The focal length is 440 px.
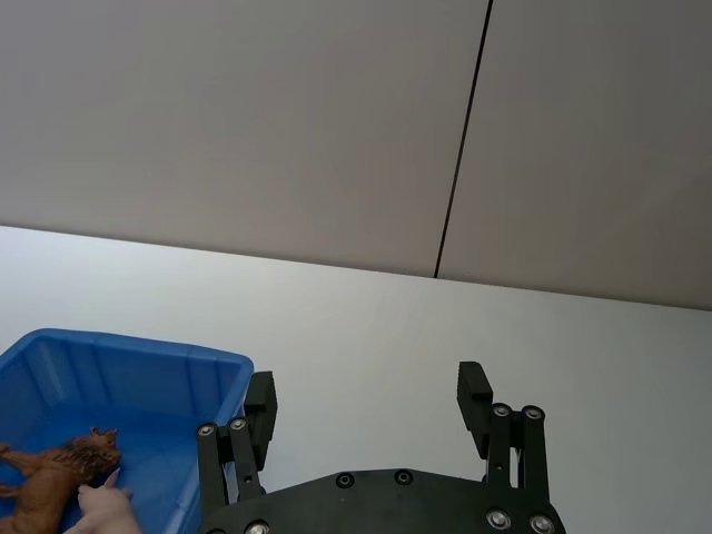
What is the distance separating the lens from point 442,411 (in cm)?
40.4

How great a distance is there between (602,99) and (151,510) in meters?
0.55

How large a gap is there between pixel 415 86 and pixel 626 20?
0.21m

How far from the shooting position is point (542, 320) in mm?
531

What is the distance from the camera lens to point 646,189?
1.656 ft

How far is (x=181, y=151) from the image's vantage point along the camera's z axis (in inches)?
21.11

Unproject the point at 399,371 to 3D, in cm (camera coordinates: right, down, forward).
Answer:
(4.6, 10.5, 44.2)

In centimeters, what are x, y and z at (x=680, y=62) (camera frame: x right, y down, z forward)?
(32.6, -20.5, 43.4)

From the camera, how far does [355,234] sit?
1.893ft

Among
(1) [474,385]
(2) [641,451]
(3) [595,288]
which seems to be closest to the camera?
(1) [474,385]

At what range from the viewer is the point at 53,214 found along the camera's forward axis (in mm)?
598

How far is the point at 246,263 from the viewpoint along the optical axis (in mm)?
577

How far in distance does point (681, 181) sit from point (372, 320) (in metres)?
0.39

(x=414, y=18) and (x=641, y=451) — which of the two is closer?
(x=641, y=451)

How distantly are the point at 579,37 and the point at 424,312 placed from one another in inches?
12.97

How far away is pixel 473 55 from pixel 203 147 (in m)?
0.33

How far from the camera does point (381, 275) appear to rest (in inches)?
22.82

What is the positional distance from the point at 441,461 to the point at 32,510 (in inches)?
11.27

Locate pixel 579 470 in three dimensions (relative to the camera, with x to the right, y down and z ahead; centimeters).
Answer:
(18.8, 16.9, 36.3)

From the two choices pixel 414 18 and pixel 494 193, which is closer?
pixel 414 18

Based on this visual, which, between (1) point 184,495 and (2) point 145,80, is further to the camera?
(2) point 145,80

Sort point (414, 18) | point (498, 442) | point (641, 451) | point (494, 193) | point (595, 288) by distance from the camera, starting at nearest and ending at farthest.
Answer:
point (498, 442) < point (641, 451) < point (414, 18) < point (494, 193) < point (595, 288)

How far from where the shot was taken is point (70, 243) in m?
0.58
